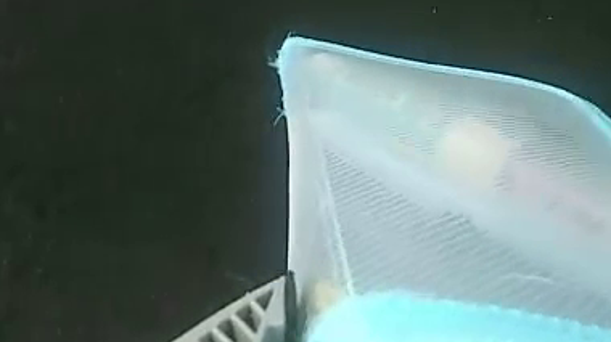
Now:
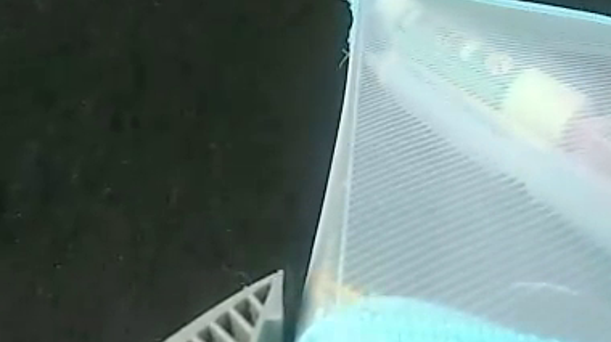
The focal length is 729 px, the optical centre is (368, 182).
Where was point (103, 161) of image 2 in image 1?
[31, 245]
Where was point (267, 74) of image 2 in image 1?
[177, 143]
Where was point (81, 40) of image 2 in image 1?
out of view
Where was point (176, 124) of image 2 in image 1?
[96, 201]
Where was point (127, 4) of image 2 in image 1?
[40, 96]
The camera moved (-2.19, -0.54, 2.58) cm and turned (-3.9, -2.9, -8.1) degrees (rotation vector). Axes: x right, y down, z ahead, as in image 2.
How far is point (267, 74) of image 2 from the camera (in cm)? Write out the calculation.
Same point in image 1: (177, 143)
Lens distortion: small
Without the rotation = (177, 143) rotated by (3.9, 2.9, 8.1) degrees = (225, 70)
Parallax in x = 225 - 267 = -42 px
Pixels from centre = 225 - 368 = -143 px
Depth = (focal length × move right - pixels from centre × move ahead) / parallax = (729 × (-2.19) - (-143) × 2.58) / (-42) = (-1596.51 - (-368.94)) / (-42) = -1227.57 / (-42) = 29.2 cm
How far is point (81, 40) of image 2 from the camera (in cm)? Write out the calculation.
Same point in image 1: out of view, so can't triangulate
Estimated depth ≈ 31.3 cm
